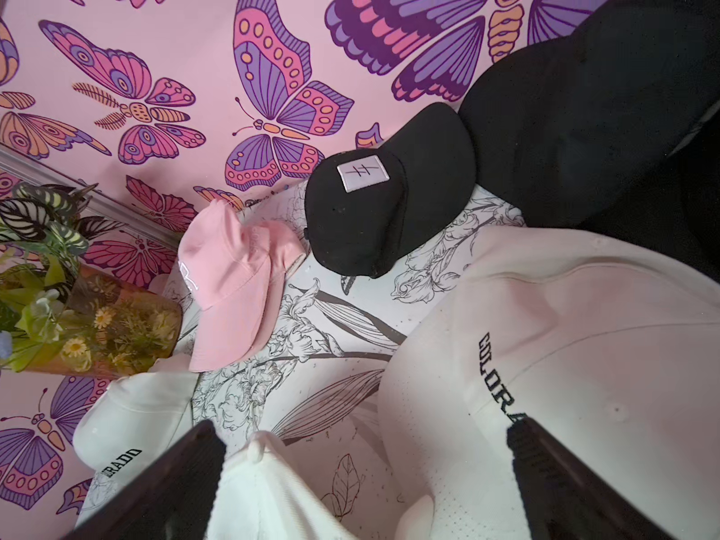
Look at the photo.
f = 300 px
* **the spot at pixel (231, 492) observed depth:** 20.8 cm
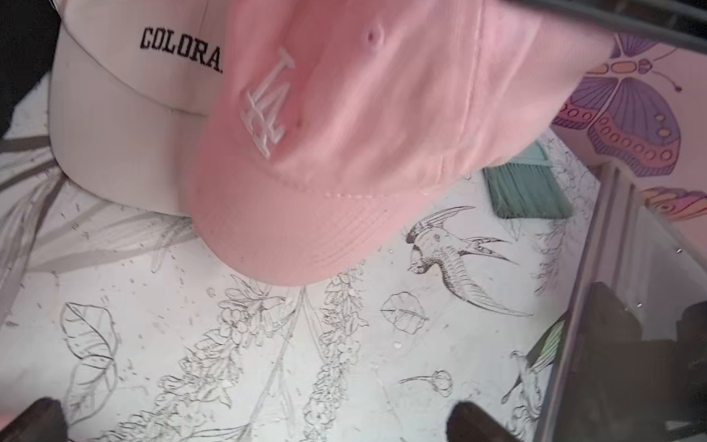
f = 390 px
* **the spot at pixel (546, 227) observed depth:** 52.6 cm
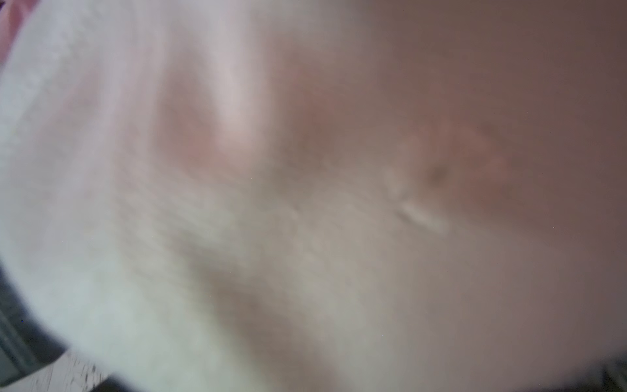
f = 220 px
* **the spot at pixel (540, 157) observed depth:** 9.8 cm
